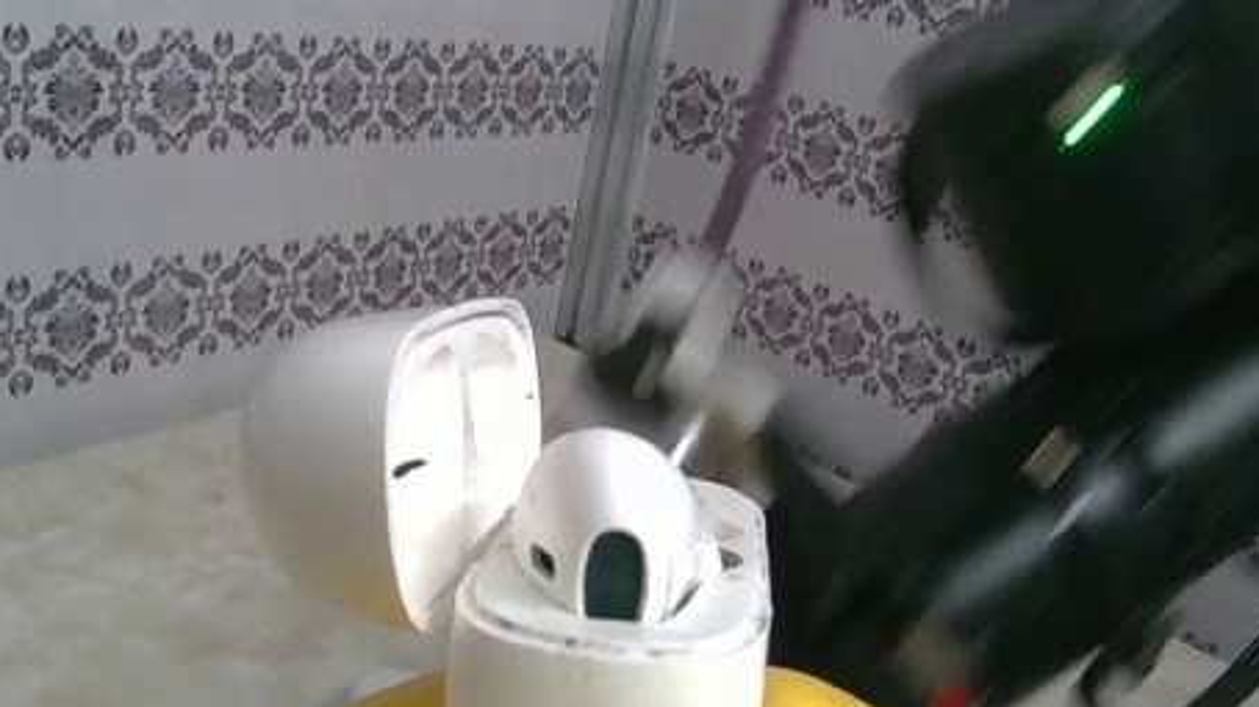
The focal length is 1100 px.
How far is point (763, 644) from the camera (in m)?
0.067
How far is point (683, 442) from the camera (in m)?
0.255
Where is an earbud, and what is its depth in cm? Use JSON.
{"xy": [614, 533], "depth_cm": 6.5}
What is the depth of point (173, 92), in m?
0.616
